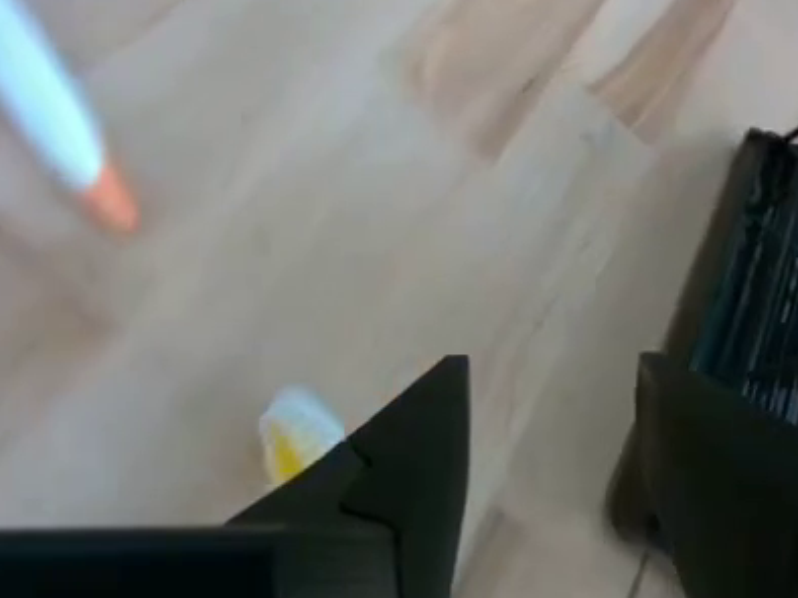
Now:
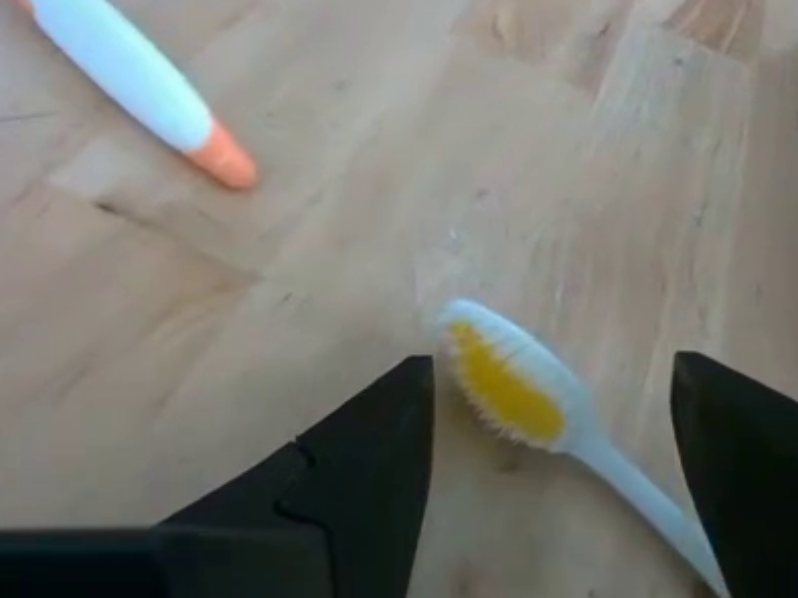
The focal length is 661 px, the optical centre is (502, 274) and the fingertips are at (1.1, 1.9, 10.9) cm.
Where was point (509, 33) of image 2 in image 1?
[432, 76]
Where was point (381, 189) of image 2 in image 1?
[259, 246]
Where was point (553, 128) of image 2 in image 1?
[440, 198]
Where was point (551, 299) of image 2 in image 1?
[381, 386]
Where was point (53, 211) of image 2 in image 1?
out of view
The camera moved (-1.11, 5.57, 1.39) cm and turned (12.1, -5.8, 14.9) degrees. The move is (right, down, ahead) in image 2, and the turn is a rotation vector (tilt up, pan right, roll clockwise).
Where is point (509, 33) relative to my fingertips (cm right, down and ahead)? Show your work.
In image 1: (432, 76)
Lens distortion: small
Without the rotation = (432, 76) rotated by (-12.1, 5.8, -14.9) degrees = (471, 236)
Shift in y = 236 - 33 = 203 px
Pixels from centre = 236 - 274 = -38 px
Depth = (focal length × move down - pixels from centre × move ahead) / shift = (661 × 5.57 - (-38) × 1.39) / 203 = (3681.77 - (-52.82)) / 203 = 3734.59 / 203 = 18.4 cm
Right of the camera = (x - centre x) × depth / focal length = (509 - 502) × 18.4 / 661 = 0.2 cm
Down from the camera = (y - centre y) × depth / focal length = (33 - 274) × 18.4 / 661 = -6.7 cm
Offset = (right, down, depth) - fingertips = (0.2, -6.7, 18.4) - (1.1, 1.9, 10.9) = (-0.9, -8.6, 7.5) cm
Between the fingers? no
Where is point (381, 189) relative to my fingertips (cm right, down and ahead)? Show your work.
In image 1: (259, 246)
Lens distortion: small
Without the rotation = (259, 246) rotated by (-12.1, 5.8, -14.9) degrees = (346, 439)
Shift in y = 439 - 189 = 250 px
Pixels from centre = 439 - 274 = 165 px
Depth = (focal length × move down - pixels from centre × move ahead) / shift = (661 × 5.57 - 165 × 1.39) / 250 = (3681.77 - 229.35) / 250 = 3452.42 / 250 = 13.8 cm
Right of the camera = (x - centre x) × depth / focal length = (381 - 502) × 13.8 / 661 = -2.5 cm
Down from the camera = (y - centre y) × depth / focal length = (189 - 274) × 13.8 / 661 = -1.8 cm
Offset = (right, down, depth) - fingertips = (-2.5, -1.8, 13.8) - (1.1, 1.9, 10.9) = (-3.6, -3.7, 2.9) cm
Between the fingers? no
